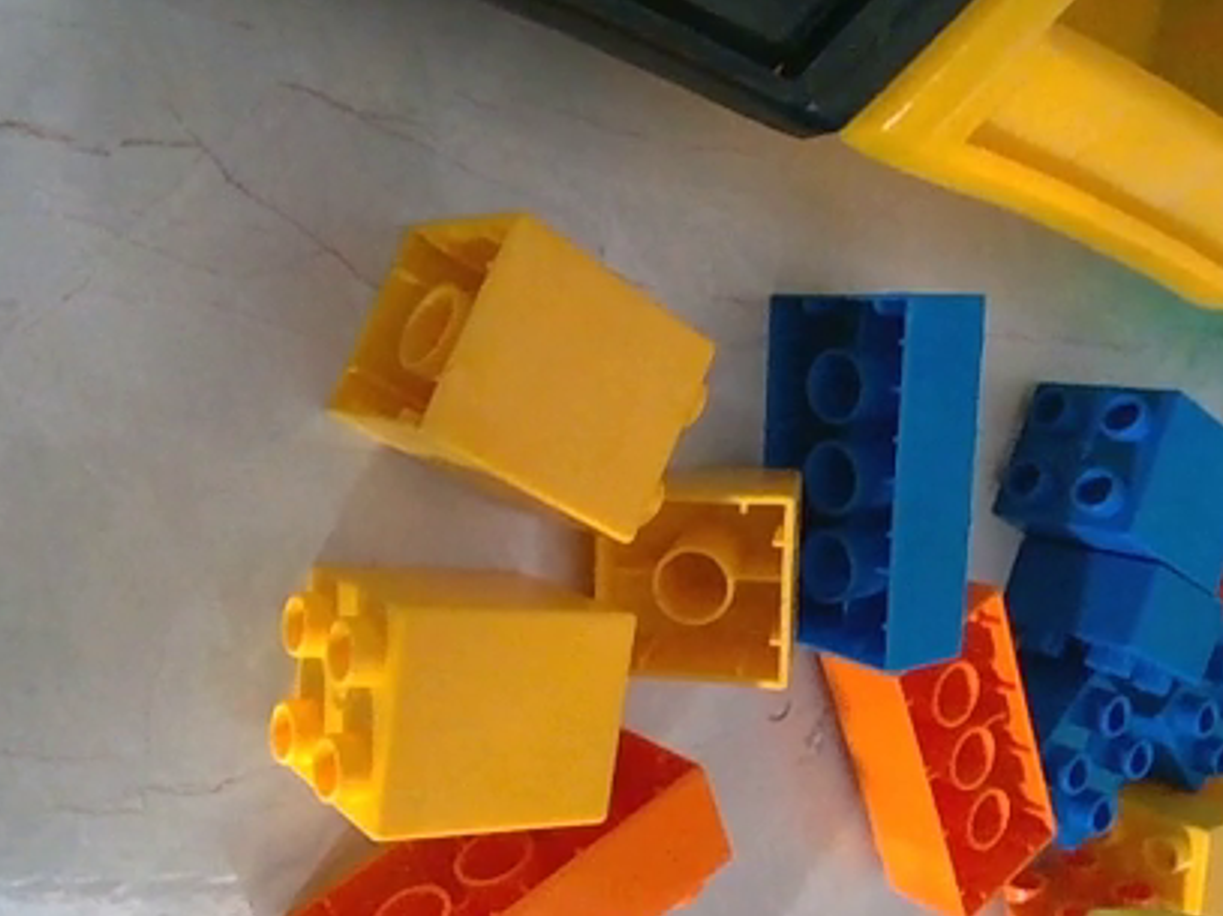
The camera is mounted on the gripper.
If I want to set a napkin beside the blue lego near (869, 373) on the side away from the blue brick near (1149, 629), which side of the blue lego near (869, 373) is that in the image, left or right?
left
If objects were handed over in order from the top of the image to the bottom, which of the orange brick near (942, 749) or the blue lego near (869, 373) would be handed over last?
the orange brick
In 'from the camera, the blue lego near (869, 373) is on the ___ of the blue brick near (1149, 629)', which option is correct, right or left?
left
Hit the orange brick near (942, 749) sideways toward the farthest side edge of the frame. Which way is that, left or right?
left
